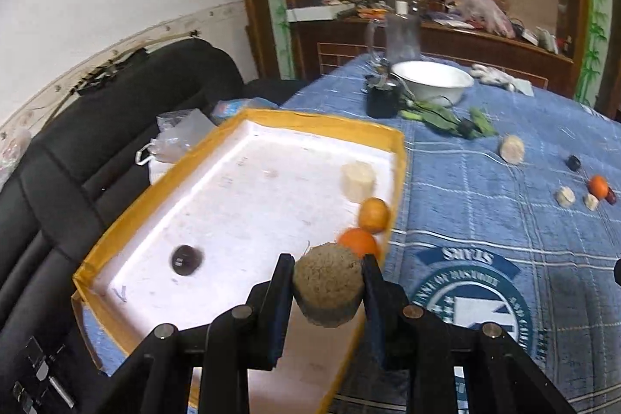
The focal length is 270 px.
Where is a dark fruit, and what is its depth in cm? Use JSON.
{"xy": [185, 259], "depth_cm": 19.1}
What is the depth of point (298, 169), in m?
0.300
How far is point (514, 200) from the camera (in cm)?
24.2
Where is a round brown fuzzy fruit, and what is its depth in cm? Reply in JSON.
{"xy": [327, 287], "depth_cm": 9.6}
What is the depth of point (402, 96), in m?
0.384
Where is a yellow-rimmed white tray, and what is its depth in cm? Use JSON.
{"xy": [225, 203], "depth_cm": 26.1}
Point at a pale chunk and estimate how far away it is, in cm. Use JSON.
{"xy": [358, 180], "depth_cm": 24.3}
